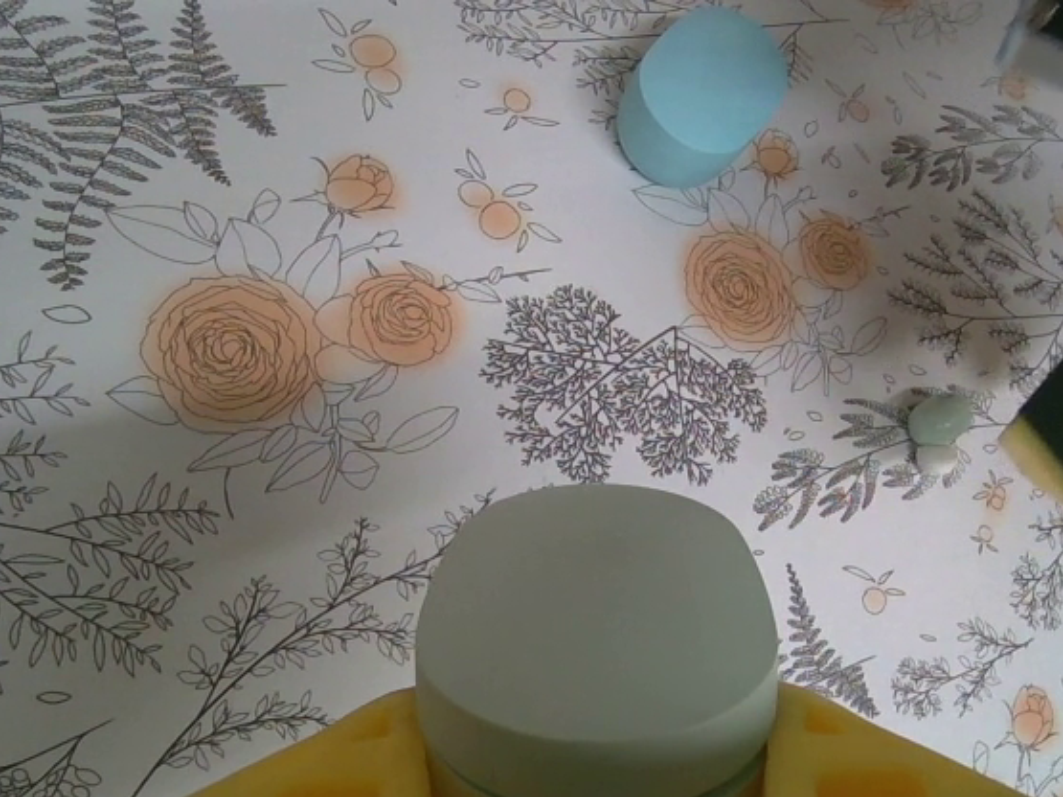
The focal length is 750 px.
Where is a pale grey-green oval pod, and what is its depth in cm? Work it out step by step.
Location: (596, 646)
Opposite edges: (418, 697), (776, 697)
Apparent span = 776 - 418 = 358 px
Real span: about 3.5 cm
Distance from the camera = focal length * real span / apparent span = 750 * 3.5 / 358 = 7.3 cm
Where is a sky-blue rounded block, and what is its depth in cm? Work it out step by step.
Location: (711, 81)
Opposite edges: (649, 52), (747, 140)
Apparent span = sqrt((747 - 649)^2 + (140 - 52)^2) = 132 px
Real span: about 3.8 cm
Distance from the camera = focal length * real span / apparent span = 750 * 3.8 / 132 = 21.6 cm
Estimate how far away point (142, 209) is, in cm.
18.1
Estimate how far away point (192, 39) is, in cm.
19.6
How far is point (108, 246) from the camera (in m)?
0.176
